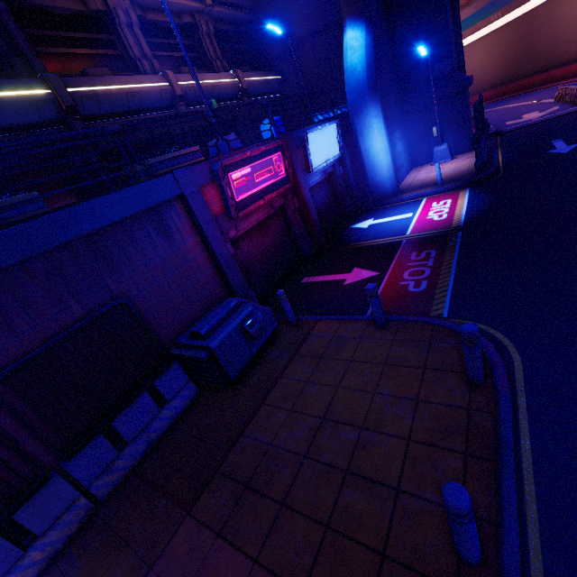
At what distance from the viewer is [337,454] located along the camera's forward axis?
431 cm

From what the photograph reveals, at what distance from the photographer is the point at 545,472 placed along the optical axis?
3.40 meters

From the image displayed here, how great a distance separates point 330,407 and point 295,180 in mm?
8975

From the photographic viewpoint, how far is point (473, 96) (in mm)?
41562

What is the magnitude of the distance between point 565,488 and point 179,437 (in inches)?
234

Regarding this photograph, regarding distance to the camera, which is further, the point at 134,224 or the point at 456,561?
the point at 134,224

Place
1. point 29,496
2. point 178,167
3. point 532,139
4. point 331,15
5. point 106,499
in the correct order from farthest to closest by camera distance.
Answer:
point 331,15 > point 532,139 > point 178,167 > point 106,499 > point 29,496

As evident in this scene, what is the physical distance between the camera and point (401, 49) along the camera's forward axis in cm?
1722

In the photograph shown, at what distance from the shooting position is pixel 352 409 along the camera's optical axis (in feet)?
16.1

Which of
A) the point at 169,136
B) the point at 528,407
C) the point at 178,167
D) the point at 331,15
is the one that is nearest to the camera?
the point at 528,407

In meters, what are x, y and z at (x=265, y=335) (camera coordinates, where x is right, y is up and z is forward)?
(-0.58, -1.20, 7.29)

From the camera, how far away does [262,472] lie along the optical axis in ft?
14.8

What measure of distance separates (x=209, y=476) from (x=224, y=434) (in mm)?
773

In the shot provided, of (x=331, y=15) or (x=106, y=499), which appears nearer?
(x=106, y=499)

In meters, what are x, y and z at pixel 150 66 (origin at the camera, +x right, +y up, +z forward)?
(-6.25, 10.04, 13.03)

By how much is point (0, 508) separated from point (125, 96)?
13.1m

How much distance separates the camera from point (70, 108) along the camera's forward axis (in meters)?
9.78

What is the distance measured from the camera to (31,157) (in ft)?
32.1

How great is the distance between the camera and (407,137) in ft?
62.7

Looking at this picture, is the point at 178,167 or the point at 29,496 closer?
the point at 29,496

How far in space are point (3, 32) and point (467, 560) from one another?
1671 cm

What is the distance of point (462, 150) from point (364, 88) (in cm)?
853

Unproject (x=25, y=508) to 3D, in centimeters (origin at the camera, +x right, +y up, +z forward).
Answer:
(-399, -335, 438)
